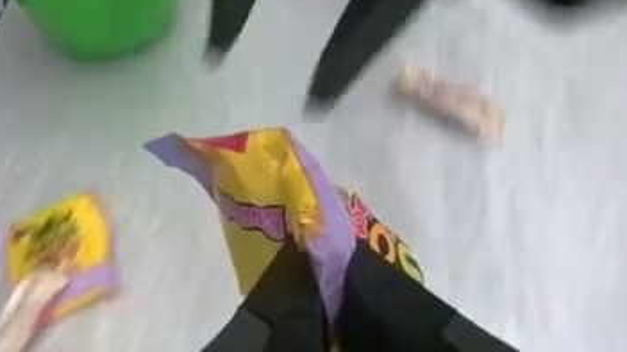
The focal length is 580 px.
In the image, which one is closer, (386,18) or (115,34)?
(386,18)

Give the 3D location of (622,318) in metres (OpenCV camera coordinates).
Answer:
(0.182, 0.084, 0.352)

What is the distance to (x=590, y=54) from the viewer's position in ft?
1.491

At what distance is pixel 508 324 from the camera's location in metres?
0.353

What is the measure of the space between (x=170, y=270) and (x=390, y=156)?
0.562 ft

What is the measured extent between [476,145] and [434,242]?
82 millimetres

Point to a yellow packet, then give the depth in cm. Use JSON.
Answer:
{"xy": [275, 211], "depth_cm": 10.9}

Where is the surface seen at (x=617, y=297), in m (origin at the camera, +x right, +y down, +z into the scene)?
(0.182, 0.073, 0.359)

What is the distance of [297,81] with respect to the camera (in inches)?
17.88

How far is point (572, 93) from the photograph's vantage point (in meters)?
0.436

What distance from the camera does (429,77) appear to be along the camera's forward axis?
0.433m

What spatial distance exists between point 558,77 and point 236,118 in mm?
245

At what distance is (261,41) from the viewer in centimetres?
47.7

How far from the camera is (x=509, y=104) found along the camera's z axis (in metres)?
0.434

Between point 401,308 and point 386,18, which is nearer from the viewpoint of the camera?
point 401,308

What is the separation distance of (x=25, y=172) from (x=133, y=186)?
8.6cm

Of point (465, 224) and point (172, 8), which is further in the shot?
point (172, 8)

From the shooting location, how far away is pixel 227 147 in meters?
0.116
